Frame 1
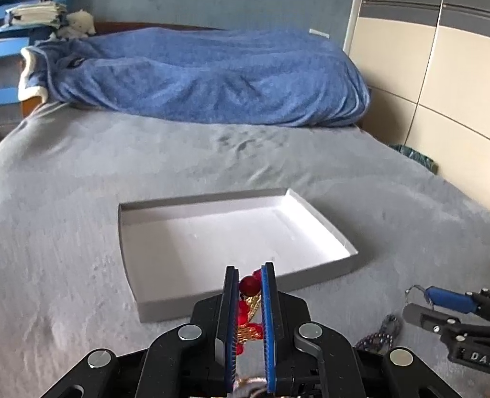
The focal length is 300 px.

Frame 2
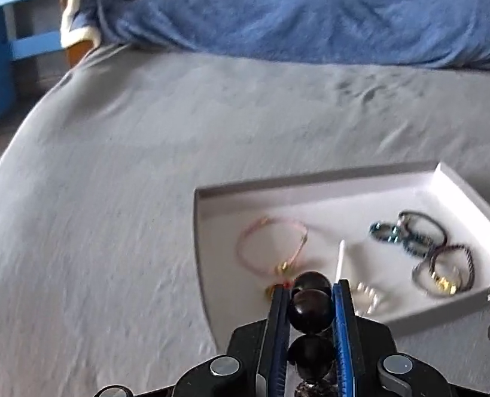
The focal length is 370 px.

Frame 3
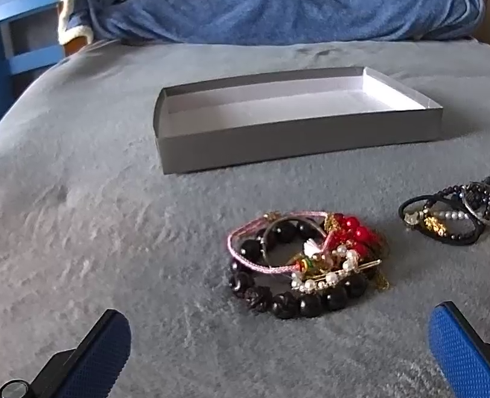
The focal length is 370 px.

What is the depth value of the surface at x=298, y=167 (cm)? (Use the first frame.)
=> 71.9
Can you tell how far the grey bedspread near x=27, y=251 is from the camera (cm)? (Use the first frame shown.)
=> 31.0
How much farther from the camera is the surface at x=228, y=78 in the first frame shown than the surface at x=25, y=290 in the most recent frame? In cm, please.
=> 82.9
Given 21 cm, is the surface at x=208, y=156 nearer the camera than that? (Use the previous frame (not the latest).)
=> No
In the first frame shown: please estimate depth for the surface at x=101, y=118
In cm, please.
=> 84.0
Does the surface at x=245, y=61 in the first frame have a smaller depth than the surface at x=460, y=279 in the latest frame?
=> No
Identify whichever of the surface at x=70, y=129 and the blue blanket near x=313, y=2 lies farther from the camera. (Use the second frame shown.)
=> blue blanket near x=313, y=2
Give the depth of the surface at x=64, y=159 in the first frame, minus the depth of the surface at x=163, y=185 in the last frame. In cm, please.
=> 23.6
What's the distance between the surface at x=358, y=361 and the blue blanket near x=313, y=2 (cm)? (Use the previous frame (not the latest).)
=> 99.0
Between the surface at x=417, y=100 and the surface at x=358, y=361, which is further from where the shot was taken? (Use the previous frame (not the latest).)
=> surface at x=417, y=100
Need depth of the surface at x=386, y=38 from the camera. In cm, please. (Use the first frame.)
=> 158.7
